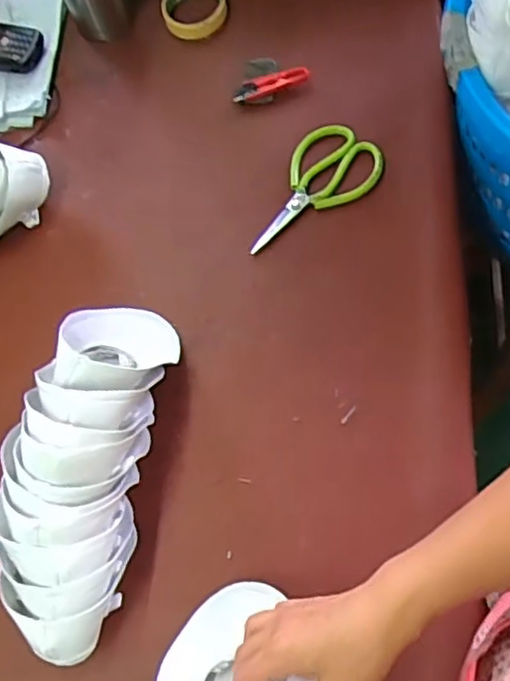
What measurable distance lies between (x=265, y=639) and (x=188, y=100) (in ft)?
2.115

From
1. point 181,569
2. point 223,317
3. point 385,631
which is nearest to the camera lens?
point 385,631

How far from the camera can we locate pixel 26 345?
71.8 centimetres

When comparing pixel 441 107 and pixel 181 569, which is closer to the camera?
pixel 181 569

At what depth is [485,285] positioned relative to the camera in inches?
45.55

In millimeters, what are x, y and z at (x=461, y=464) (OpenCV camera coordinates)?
(200, 120, 627)

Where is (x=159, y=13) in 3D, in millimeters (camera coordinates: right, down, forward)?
(-131, -447, 891)

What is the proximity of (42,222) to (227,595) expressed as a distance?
1.587ft

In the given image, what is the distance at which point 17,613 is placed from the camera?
550 millimetres

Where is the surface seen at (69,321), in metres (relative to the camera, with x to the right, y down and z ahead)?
(-0.196, -0.019, 0.676)

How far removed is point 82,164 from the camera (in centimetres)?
81.4

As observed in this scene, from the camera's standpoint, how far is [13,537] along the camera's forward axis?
0.547 m

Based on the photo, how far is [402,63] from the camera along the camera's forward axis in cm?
78.6

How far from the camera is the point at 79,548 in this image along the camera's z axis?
1.791ft

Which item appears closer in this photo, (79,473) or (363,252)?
(79,473)

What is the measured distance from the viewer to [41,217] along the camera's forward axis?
0.781 metres

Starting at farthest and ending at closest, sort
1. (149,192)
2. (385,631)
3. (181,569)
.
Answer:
(149,192)
(181,569)
(385,631)

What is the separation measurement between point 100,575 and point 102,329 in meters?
0.256

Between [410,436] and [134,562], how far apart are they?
0.974ft

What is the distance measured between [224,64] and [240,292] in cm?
32.5

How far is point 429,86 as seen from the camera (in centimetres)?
77.7

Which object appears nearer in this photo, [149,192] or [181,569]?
[181,569]

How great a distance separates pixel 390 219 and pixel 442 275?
0.089 metres
